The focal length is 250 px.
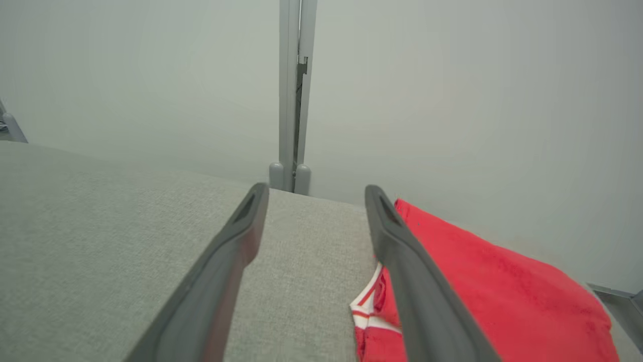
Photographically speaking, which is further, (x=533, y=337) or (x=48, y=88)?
(x=48, y=88)

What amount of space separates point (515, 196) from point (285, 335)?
1.989ft

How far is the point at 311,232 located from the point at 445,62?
1.327 ft

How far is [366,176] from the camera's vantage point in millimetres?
614

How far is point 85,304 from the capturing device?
18.4 cm

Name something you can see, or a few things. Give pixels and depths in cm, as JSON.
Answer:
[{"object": "folded red garment", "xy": [492, 287], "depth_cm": 21.8}]

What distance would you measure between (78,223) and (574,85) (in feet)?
2.512

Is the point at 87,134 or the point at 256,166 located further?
the point at 87,134

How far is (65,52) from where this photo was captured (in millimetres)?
585

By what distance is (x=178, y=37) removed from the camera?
51.4 centimetres

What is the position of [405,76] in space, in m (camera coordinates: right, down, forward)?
(0.167, -0.198, 0.477)

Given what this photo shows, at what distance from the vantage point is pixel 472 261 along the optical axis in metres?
0.240

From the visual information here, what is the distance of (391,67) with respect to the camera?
47.4 centimetres

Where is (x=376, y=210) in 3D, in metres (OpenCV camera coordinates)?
(0.021, 0.012, 0.092)

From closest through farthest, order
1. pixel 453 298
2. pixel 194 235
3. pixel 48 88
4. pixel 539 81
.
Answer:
pixel 453 298 → pixel 194 235 → pixel 539 81 → pixel 48 88

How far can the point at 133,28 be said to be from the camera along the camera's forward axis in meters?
0.522

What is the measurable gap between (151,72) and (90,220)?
0.452 meters

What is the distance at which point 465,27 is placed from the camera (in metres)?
0.415
